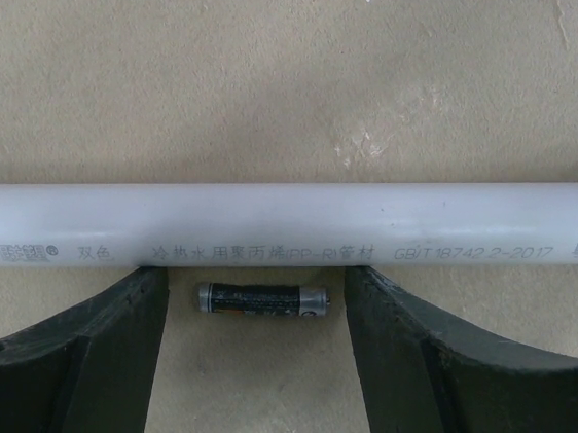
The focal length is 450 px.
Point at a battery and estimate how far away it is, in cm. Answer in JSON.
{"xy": [224, 298], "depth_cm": 14.6}
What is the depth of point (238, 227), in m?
0.12
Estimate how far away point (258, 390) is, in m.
0.15
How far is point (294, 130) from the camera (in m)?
0.15
